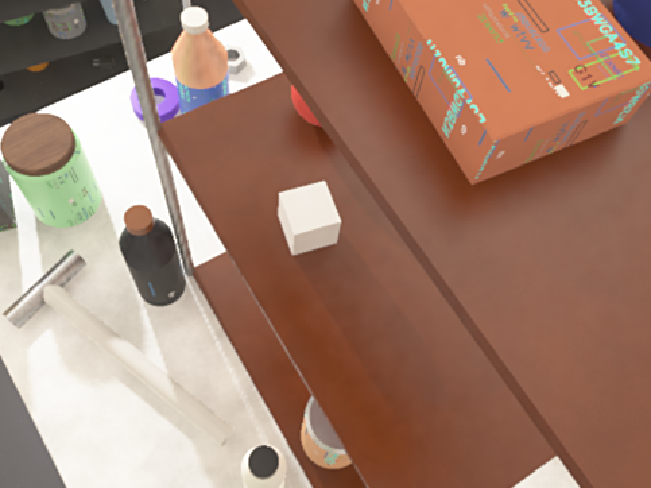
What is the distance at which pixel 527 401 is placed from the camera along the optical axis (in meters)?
0.21

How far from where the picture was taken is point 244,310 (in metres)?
0.88

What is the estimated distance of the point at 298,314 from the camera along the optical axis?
1.801ft

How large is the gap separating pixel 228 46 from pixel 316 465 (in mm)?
617

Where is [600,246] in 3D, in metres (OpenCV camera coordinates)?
(0.092, 0.001, 0.232)

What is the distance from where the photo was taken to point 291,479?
807 millimetres

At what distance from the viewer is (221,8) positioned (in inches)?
78.03

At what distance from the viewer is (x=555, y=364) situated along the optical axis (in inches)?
8.38

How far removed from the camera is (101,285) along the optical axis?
891mm

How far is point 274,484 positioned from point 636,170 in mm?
548

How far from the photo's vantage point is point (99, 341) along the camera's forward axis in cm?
83.8

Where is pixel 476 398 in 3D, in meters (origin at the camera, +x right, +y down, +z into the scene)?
(0.114, 0.117, 0.531)

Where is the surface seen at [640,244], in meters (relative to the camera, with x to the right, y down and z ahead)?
(0.106, 0.000, 0.233)

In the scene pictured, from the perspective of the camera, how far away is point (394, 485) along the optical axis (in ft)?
1.64
